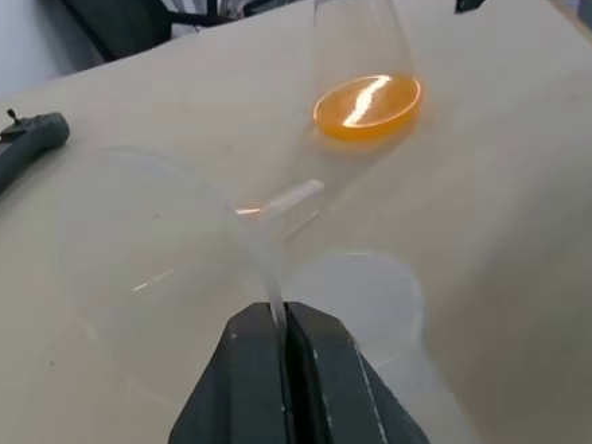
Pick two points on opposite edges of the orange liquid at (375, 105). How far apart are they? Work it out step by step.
Actual size ≈ 9.2 cm
Edge pixels: (315, 121), (421, 94)
Size in the image = √((421 - 315)² + (121 - 94)²) = 109 px
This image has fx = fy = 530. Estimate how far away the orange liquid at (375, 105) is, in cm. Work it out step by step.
Distance from the camera = focal length · actual size / size in the image = 530 · 9.2 / 109 = 44.7 cm
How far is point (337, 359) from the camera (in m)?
0.07
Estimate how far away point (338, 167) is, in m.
0.43
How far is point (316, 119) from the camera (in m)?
0.48
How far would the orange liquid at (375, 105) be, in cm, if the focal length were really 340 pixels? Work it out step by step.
Distance from the camera = focal length · actual size / size in the image = 340 · 9.2 / 109 = 28.7 cm
